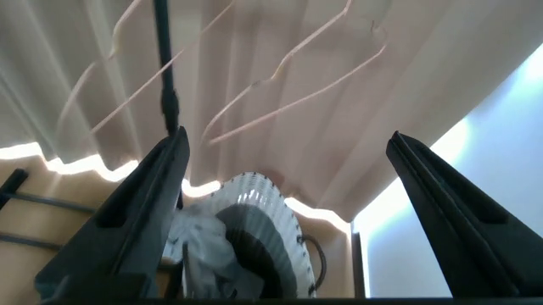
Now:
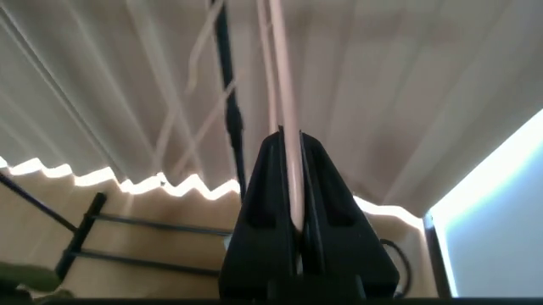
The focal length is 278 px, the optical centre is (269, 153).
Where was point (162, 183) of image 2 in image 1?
[97, 166]
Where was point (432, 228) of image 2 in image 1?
[357, 233]
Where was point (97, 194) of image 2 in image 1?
[16, 170]
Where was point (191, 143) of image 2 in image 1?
[132, 127]
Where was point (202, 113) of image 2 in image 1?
[146, 96]
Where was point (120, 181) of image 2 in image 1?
[47, 159]
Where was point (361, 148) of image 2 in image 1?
[301, 152]
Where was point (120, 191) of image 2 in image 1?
[47, 169]
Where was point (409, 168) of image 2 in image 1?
[342, 175]
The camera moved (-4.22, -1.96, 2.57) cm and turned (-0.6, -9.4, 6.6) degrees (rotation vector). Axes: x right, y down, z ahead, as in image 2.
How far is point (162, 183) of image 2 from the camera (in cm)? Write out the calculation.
In image 1: (97, 166)
Lens distortion: small
With the camera's turn undone = (97, 166) rotated by (0.6, 9.4, -6.6) degrees = (157, 178)
Shift in x = 157 - 162 = -5 px, too small to triangulate
Depth ≈ 120.8 cm
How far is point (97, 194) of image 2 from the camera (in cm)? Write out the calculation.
In image 1: (16, 170)
Lens distortion: small
With the camera's turn undone = (16, 170) rotated by (0.6, 9.4, -6.6) degrees = (92, 188)
Shift in y = 188 - 194 = -6 px, too small to triangulate
Depth ≈ 117.4 cm
